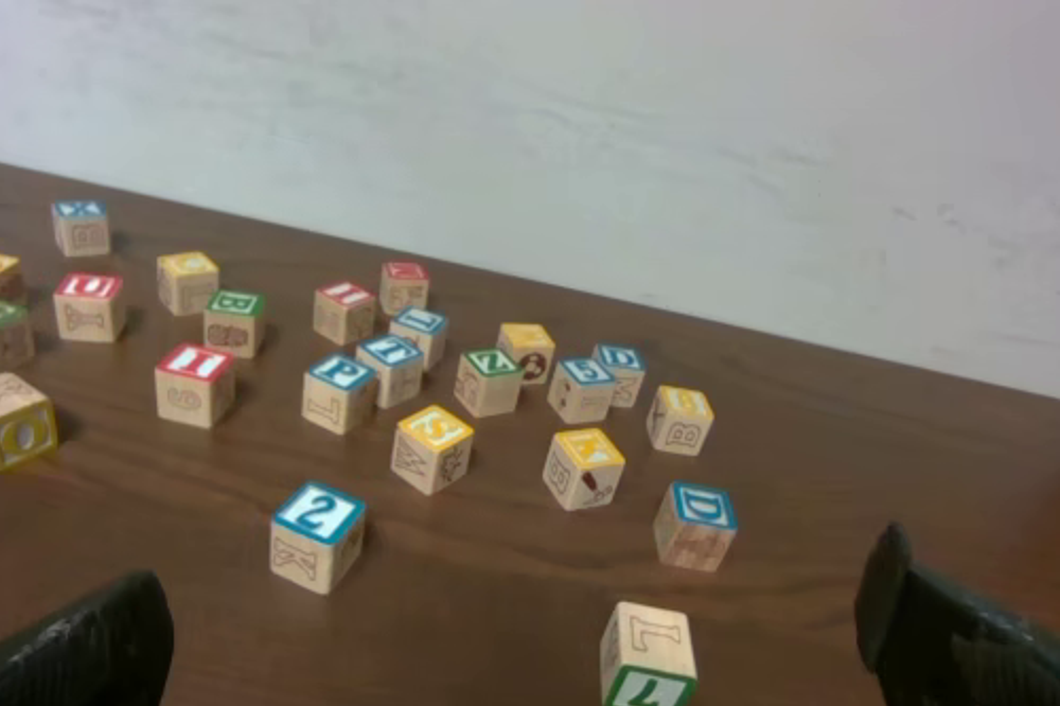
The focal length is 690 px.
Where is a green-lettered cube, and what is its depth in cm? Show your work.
Pixel: (647, 664)
Opposite edges: (601, 654), (695, 670)
Apparent size = √((695 - 601)² + (670 - 654)²) = 95 px
Physical size ≈ 3.7 cm
Distance = focal length · physical size / apparent size = 690 · 3.7 / 95 = 26.9 cm
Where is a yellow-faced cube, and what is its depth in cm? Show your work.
Pixel: (435, 437)
Opposite edges: (408, 482), (453, 415)
Apparent size = √((453 - 408)² + (482 - 415)²) = 81 px
Physical size ≈ 4.2 cm
Distance = focal length · physical size / apparent size = 690 · 4.2 / 81 = 35.8 cm
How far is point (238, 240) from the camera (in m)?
0.57
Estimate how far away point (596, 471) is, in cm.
36.1
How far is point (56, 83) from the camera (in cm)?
56.1
